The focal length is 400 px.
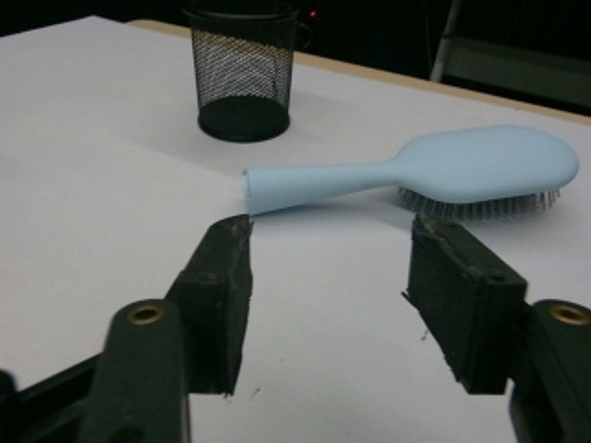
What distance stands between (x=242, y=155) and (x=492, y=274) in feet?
0.881

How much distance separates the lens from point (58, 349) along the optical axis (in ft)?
0.602

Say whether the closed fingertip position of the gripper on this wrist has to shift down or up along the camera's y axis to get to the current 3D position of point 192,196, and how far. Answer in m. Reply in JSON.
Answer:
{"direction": "up", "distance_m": 0.024}

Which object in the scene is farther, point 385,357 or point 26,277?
point 26,277

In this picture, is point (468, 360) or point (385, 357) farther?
point (385, 357)

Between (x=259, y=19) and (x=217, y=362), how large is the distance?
0.260 meters

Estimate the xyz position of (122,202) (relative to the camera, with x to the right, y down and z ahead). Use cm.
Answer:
(-11.5, -1.3, 26.8)

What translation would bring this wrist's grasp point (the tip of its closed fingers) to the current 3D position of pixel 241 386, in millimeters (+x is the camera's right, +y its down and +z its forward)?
(-33, 66, 62)

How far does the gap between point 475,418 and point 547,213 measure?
0.574 ft

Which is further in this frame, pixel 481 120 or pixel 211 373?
pixel 481 120

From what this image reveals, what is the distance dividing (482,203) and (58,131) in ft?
1.121

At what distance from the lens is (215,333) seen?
0.071 metres

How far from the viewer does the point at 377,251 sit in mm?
243

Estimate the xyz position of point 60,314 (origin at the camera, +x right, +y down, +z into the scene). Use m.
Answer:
(-0.116, 0.046, 0.198)

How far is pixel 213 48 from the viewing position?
0.957 feet

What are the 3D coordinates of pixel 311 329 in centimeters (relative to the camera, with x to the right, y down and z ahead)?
(0.8, 5.4, 19.9)

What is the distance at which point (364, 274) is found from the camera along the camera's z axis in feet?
0.752

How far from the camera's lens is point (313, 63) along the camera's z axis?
0.546 m

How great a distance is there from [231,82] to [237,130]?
4.0 cm

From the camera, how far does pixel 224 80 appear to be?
0.304 metres

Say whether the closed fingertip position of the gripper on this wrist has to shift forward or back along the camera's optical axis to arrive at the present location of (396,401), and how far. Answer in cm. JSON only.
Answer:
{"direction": "forward", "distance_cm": 6.0}

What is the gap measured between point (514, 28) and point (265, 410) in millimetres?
1880

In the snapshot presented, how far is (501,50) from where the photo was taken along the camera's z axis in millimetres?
1504

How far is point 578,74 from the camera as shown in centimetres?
138.2

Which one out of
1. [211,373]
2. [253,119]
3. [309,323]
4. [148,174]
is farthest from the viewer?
[253,119]

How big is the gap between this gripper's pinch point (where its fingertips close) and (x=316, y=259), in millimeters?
125

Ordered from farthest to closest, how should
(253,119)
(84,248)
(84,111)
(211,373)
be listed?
1. (84,111)
2. (253,119)
3. (84,248)
4. (211,373)
